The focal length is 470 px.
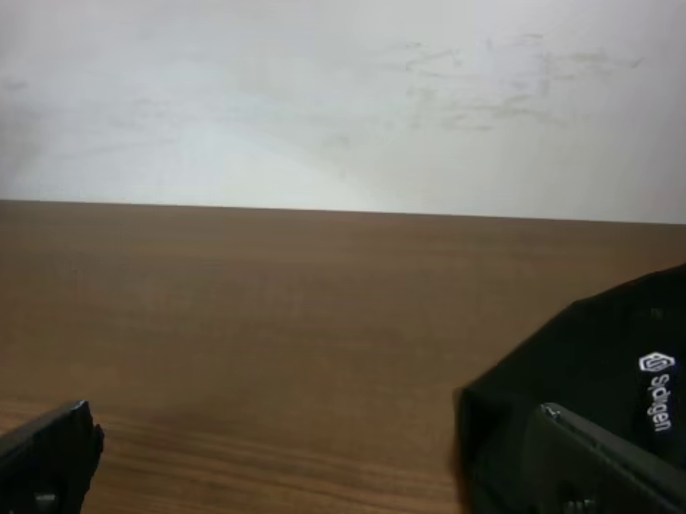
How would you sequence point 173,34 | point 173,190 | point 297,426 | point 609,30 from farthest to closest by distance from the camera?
point 173,190 > point 173,34 > point 609,30 > point 297,426

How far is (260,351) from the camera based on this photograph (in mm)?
378

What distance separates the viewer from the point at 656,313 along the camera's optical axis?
397 millimetres

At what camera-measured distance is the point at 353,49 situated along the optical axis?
539 millimetres

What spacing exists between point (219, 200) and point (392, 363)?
391mm

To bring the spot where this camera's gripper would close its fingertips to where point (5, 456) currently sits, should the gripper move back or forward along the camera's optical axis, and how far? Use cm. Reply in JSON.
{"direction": "back", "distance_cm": 3.0}

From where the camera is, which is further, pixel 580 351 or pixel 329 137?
pixel 329 137

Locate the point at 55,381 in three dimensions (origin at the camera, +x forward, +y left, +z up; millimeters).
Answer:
(346, 225, -98)

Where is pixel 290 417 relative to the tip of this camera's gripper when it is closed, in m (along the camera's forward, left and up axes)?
(0.224, 0.029, -0.076)

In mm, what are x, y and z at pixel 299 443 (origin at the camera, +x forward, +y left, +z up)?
(300, 29, -121)

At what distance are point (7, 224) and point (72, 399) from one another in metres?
0.411

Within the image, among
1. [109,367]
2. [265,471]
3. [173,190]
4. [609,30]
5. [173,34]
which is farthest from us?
[173,190]

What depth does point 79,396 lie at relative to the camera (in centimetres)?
33.2

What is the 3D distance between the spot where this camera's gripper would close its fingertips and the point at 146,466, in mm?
241

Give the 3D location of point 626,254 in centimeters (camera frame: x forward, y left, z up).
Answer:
(52.5, -30.8, 0.2)

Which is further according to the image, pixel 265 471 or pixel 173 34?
pixel 173 34

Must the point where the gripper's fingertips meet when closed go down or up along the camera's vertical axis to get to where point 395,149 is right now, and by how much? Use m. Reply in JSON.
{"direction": "up", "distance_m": 0.170}

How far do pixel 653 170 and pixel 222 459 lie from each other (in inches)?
22.46

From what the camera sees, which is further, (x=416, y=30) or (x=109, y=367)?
(x=416, y=30)

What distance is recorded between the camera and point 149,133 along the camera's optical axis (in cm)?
61.5

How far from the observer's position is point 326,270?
49.3 cm

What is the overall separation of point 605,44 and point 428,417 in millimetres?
446

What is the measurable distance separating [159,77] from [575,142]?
517 millimetres

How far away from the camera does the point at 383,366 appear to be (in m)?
0.365

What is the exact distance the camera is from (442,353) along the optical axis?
37.8 cm

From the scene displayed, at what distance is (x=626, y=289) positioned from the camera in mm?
448

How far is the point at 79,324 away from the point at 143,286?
0.075 metres
